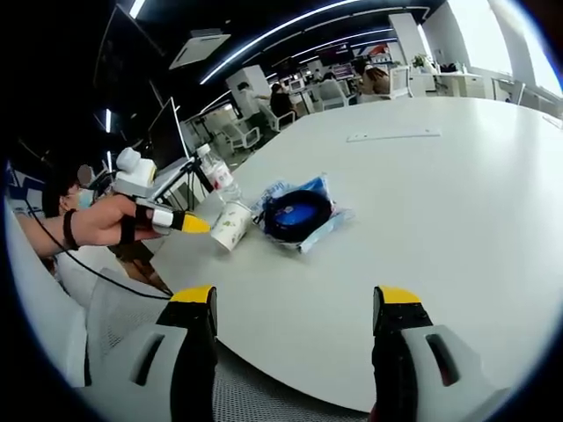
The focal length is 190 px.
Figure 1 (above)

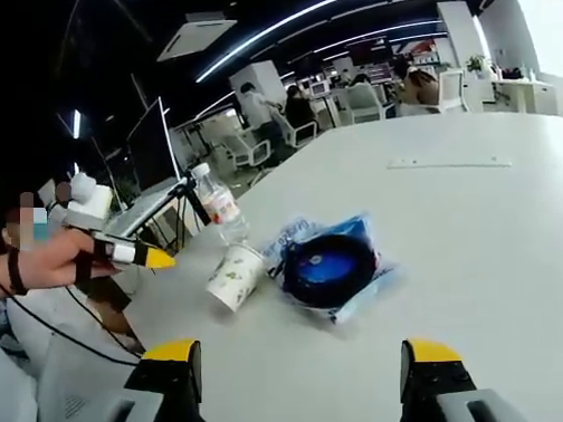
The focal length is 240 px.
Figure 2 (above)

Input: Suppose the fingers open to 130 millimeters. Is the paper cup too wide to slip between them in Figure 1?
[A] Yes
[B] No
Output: B
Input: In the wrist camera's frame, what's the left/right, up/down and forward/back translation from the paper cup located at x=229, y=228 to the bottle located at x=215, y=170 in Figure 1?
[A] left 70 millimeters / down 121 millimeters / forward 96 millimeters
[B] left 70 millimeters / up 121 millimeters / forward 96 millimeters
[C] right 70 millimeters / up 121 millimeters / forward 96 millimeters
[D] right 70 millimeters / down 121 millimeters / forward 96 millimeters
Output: B
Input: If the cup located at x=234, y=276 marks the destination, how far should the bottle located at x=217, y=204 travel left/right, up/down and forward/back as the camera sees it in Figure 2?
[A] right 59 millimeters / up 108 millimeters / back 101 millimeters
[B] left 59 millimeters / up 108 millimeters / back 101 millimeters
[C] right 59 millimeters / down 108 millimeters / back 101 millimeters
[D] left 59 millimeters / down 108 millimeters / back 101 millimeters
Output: C
